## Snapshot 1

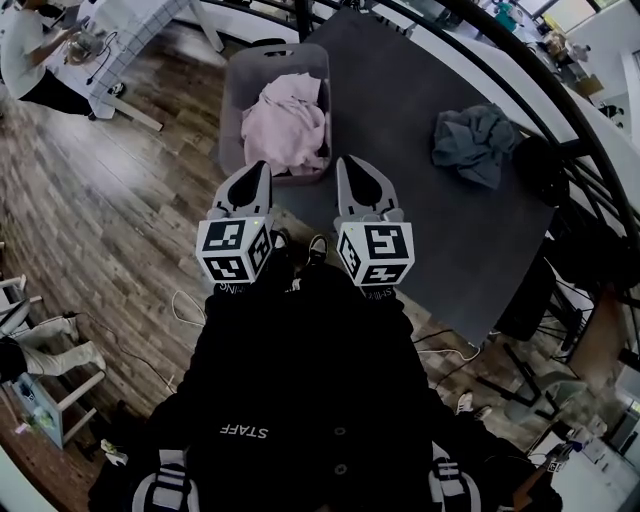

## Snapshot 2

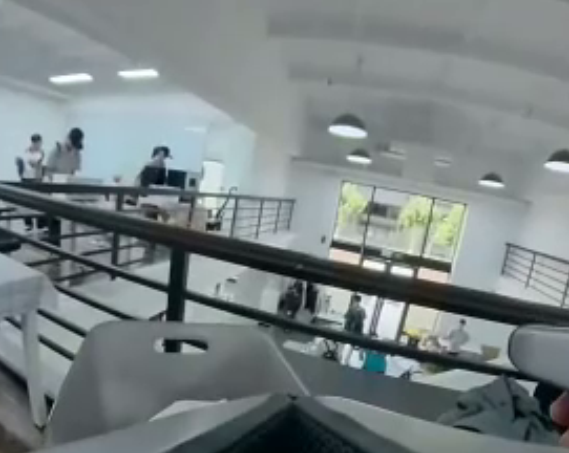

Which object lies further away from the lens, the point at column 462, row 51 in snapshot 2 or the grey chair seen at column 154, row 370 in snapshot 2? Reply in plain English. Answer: Between the point at column 462, row 51 in snapshot 2 and the grey chair seen at column 154, row 370 in snapshot 2, the one lying at greater depth is the point at column 462, row 51 in snapshot 2.
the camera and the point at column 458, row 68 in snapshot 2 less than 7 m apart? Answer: yes
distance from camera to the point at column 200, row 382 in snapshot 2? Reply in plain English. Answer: The point at column 200, row 382 in snapshot 2 lies at roughly 0.45 m from the camera.
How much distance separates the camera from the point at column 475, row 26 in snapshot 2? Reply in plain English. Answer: The estimated depth of the point at column 475, row 26 in snapshot 2 from the camera is 3.24 m.
